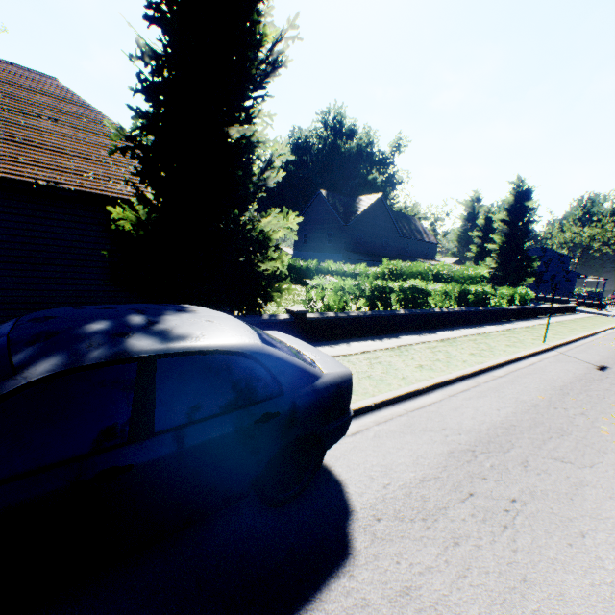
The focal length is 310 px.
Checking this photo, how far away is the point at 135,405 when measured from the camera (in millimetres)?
1949

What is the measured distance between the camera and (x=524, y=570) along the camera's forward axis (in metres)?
2.46

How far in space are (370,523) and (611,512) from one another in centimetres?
263

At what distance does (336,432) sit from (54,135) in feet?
37.5

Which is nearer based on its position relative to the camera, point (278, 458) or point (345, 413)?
point (278, 458)

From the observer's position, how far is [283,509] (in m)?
2.84

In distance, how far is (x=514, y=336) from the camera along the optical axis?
12.3 metres

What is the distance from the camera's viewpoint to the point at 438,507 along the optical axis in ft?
9.98

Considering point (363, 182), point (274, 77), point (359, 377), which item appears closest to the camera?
point (359, 377)

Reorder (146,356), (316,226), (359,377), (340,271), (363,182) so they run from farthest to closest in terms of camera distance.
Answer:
(363,182)
(316,226)
(340,271)
(359,377)
(146,356)

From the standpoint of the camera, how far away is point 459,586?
2.29 m

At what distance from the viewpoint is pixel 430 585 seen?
227 centimetres

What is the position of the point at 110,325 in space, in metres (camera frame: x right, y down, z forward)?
(-1.48, 0.13, 2.31)

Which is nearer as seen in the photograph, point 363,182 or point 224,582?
point 224,582

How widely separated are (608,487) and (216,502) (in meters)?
4.44

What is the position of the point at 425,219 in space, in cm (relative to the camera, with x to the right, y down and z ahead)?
(2139, -1598, 5588)

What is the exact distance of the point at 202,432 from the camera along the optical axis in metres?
2.16

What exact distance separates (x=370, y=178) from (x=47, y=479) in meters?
50.8

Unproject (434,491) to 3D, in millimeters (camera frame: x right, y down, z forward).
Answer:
(1352, 1954, 3266)

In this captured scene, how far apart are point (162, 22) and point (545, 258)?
79147mm

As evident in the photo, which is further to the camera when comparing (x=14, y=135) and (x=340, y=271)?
(x=340, y=271)

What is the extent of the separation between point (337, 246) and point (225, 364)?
117ft

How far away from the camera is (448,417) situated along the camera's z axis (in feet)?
16.4
